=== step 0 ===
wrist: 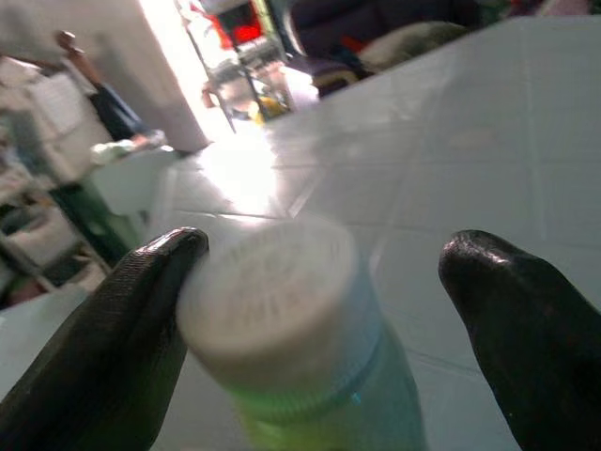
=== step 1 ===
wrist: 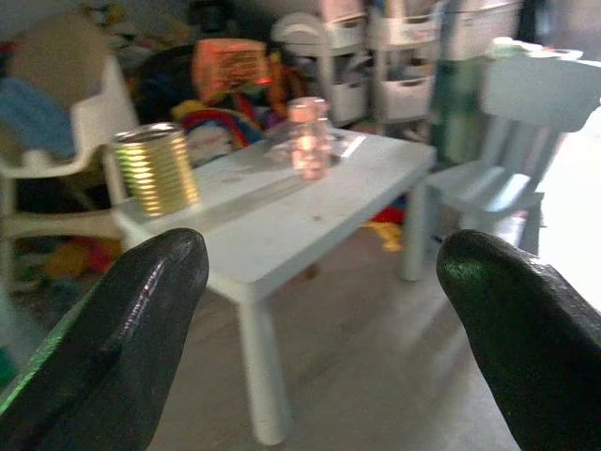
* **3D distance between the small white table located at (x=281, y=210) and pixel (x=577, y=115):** 89 cm
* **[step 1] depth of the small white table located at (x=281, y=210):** 83 cm
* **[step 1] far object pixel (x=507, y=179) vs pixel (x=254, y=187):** pixel (x=507, y=179)
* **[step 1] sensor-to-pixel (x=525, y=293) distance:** 7 cm
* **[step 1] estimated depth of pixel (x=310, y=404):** 92 cm
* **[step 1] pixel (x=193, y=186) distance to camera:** 91 cm
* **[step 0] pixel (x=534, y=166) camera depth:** 33 cm
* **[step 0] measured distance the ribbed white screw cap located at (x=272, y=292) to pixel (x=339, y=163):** 41 cm
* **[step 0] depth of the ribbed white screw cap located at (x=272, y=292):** 7 cm
